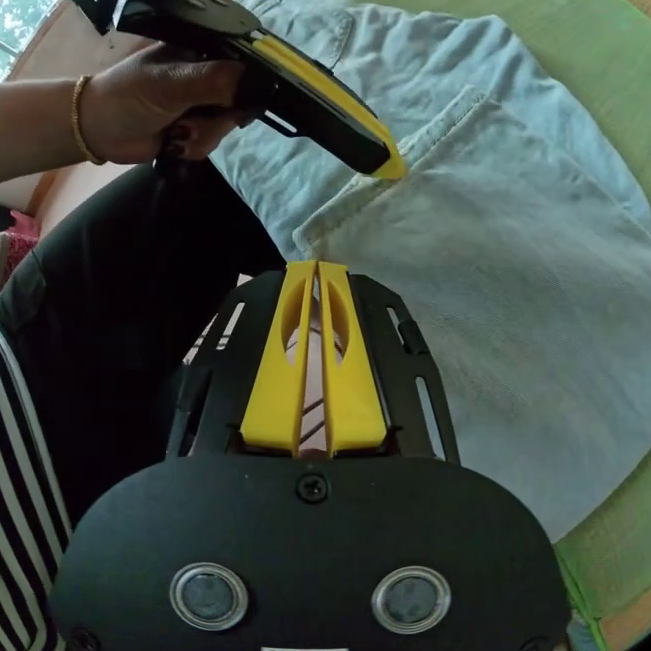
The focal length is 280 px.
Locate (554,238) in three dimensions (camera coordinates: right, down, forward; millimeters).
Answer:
(213, -70, 203)

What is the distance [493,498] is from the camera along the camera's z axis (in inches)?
1.95

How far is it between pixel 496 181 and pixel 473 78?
152mm

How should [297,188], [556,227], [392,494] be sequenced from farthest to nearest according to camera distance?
[297,188]
[556,227]
[392,494]

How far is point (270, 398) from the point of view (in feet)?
0.237

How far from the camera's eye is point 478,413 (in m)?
0.226

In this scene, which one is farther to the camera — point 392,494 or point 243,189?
point 243,189

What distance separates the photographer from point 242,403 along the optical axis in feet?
0.232

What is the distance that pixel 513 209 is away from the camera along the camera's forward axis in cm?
21.7

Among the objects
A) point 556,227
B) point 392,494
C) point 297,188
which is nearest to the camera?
point 392,494

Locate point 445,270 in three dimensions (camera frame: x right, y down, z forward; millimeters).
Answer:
(110, -47, 243)

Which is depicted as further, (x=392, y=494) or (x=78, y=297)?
(x=78, y=297)

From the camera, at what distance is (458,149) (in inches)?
9.21

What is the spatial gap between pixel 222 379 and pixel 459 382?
8.62 inches

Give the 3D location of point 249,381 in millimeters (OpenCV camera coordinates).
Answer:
(-20, 15, 75)

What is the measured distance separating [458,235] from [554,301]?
0.109 meters

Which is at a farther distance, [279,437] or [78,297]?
[78,297]

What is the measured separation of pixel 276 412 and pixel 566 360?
260mm

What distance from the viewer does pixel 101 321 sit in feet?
0.925

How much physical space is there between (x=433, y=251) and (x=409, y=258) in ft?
0.078

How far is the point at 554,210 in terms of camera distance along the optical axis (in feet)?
0.664

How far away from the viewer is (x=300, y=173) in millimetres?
289

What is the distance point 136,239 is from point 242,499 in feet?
1.199
